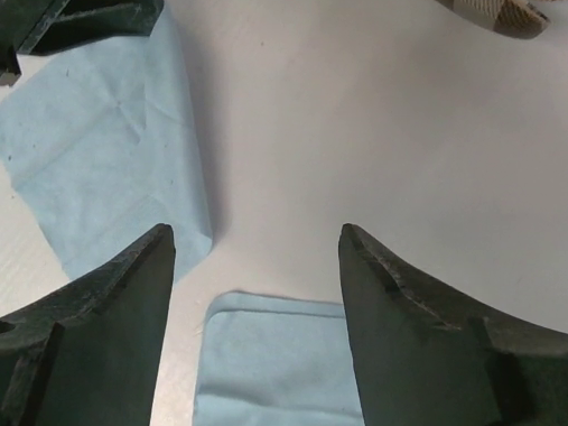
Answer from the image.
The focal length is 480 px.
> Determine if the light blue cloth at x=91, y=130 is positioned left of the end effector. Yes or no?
yes
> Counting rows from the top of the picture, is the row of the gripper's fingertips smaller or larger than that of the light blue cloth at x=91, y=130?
larger
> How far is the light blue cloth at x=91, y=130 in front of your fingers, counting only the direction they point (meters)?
0.091 m
